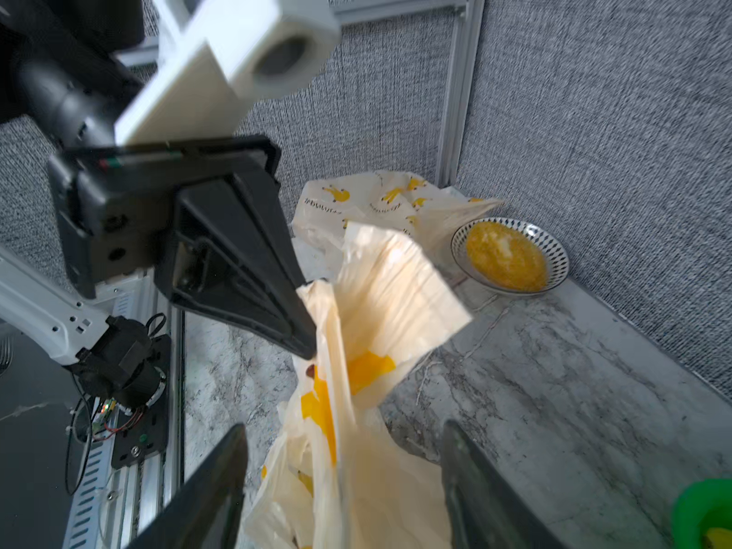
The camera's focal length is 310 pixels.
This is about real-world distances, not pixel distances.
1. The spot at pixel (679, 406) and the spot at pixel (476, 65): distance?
70.1 cm
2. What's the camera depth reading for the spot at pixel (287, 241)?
13.7 cm
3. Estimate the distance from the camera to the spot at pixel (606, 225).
57.1 cm
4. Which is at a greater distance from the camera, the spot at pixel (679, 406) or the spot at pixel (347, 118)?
the spot at pixel (347, 118)
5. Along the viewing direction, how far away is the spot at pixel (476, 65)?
72.6 cm
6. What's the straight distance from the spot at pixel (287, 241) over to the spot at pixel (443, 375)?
42.2 cm
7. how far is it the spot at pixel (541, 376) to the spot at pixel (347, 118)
61.3 cm
